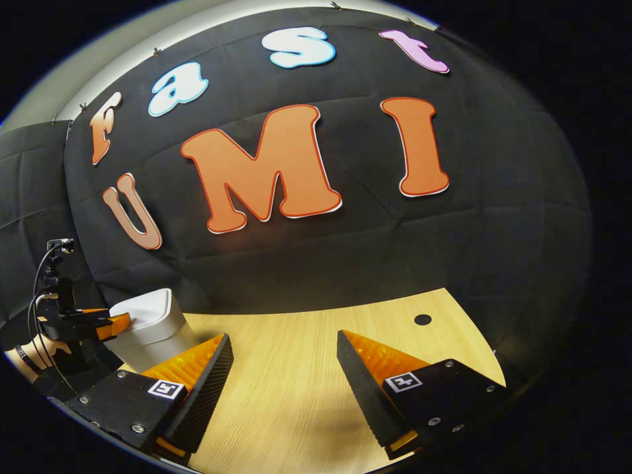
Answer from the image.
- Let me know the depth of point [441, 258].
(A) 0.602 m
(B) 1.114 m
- (A)
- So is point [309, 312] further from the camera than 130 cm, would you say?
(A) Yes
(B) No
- (B)
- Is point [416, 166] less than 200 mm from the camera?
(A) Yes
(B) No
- (B)
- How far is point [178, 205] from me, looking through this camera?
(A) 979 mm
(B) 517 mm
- (B)
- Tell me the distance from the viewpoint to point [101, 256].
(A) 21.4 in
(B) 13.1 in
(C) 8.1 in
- (A)
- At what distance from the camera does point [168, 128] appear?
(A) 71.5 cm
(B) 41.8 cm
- (B)
